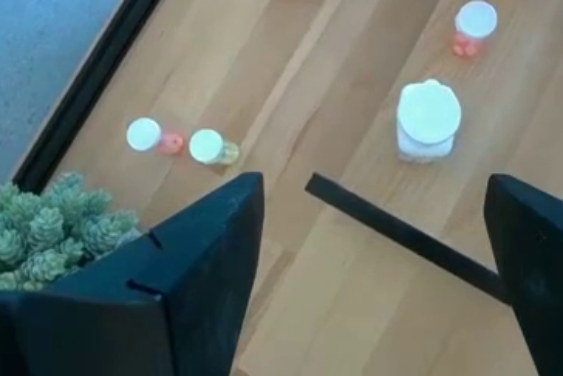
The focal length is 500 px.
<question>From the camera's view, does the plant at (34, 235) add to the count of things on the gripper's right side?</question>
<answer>no</answer>
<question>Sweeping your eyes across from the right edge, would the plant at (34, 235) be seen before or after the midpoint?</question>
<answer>after</answer>
